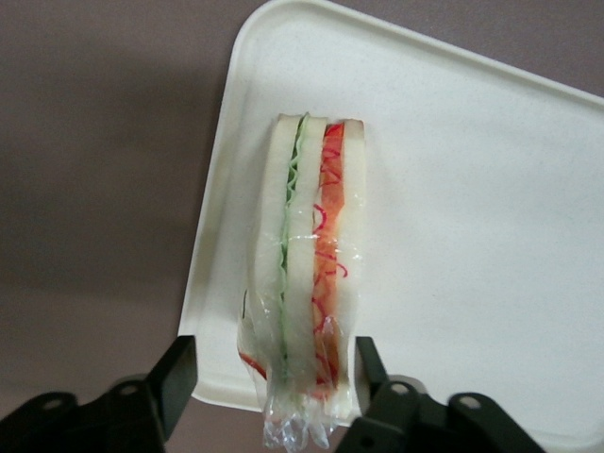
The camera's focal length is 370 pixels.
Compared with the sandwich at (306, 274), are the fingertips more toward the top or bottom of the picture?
Bottom
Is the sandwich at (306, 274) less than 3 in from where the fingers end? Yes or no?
Yes
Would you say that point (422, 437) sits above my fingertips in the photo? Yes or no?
No
